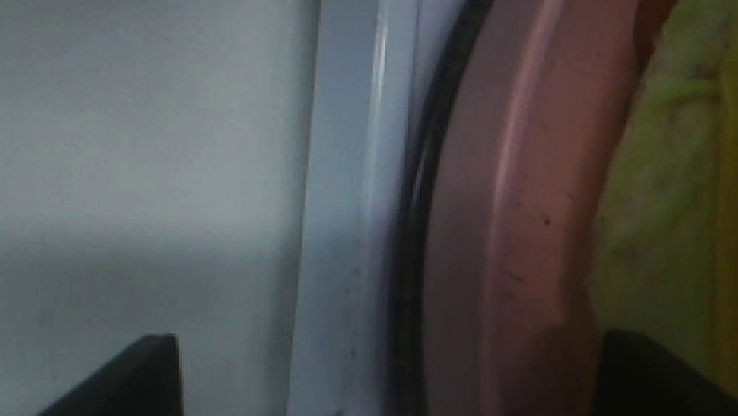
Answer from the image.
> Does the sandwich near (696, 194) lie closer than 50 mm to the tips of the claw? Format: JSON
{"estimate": false}
